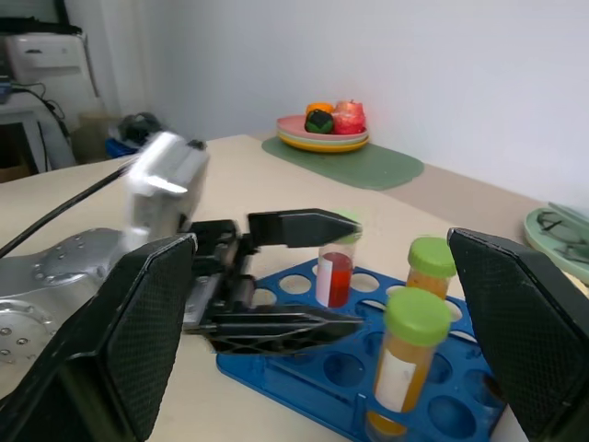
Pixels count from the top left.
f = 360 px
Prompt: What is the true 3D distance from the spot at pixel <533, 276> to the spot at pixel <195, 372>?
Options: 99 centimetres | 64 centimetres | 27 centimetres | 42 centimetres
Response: 27 centimetres

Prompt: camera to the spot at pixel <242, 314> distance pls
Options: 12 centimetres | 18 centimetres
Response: 18 centimetres

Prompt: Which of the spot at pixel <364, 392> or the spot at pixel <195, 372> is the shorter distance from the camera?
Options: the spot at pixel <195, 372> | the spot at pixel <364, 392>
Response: the spot at pixel <364, 392>

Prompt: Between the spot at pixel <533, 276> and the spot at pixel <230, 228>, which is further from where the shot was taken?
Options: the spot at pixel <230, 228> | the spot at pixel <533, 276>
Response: the spot at pixel <230, 228>

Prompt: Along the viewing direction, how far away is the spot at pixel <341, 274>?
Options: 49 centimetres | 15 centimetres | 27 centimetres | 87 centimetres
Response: 27 centimetres

